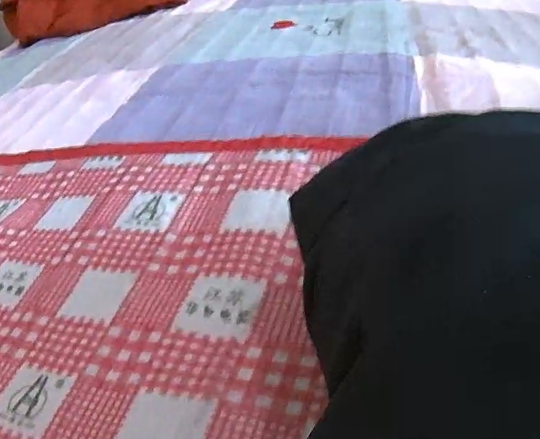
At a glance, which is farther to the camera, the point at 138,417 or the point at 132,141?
the point at 132,141

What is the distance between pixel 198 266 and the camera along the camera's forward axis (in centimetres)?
22.2

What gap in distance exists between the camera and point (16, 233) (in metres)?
0.27

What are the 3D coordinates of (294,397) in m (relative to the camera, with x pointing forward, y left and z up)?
(0.159, -0.011, -0.071)

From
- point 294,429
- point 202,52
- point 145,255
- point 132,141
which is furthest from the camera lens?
point 202,52

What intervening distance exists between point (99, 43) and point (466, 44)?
0.53 m

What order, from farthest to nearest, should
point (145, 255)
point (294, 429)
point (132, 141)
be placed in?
point (132, 141)
point (145, 255)
point (294, 429)

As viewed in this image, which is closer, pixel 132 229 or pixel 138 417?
pixel 138 417

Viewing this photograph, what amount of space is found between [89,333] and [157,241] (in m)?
0.07

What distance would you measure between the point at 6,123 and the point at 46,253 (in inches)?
11.57

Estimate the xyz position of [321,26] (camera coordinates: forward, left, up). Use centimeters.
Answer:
(50.7, -7.3, 25.2)

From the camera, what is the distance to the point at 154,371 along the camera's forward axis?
0.17m

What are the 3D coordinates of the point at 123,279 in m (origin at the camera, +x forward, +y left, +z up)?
(0.220, 0.080, -0.032)

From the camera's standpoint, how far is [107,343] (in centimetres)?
18.7

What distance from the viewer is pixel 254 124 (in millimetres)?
338

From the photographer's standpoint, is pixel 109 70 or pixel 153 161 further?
pixel 109 70

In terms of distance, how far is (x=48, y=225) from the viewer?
268 millimetres

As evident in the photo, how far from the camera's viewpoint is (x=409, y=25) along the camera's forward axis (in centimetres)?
49.4

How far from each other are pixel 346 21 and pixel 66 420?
54.4 cm

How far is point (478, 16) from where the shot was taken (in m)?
0.52

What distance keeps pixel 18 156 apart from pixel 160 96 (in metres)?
0.15

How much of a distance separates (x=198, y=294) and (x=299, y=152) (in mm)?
137

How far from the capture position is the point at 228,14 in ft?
1.95
